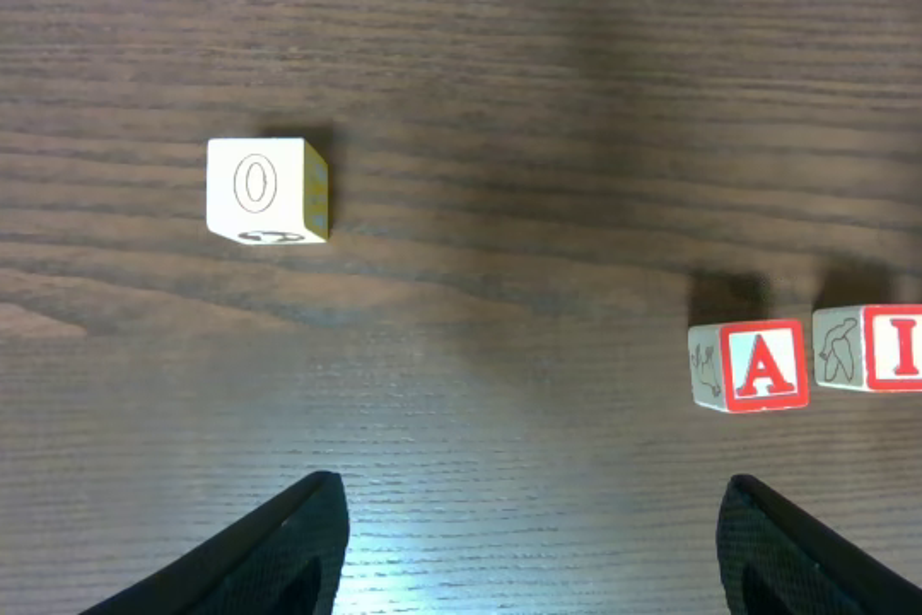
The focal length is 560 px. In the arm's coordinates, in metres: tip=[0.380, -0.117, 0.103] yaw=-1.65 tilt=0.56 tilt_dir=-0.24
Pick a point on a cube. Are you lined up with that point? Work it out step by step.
Cube: at (764, 366)
Going straight down, the gripper lands at: (496, 427)
Gap right in the image ~ 0.087 m
Gap up in the image ~ 0.024 m
Image right, in the arm's axes = (cos(yaw), sin(yaw)) = (cos(-1.65), sin(-1.65)) = (-0.079, -0.997)
Image up, in the arm's axes = (-sin(yaw), cos(yaw)) = (0.997, -0.079)
Move = gap right * image right + gap up * image up = 0.087 * (-0.079, -0.997) + 0.024 * (0.997, -0.079) = (0.017, -0.089) m
Goal = tip + move = (0.380, -0.117) + (0.017, -0.089) = (0.397, -0.206) m
Length of the move = sqrt(0.017**2 + (-0.089)**2) = 0.091 m
Lined up (within 0.02 m)? 0.091 >= 0.02, so no
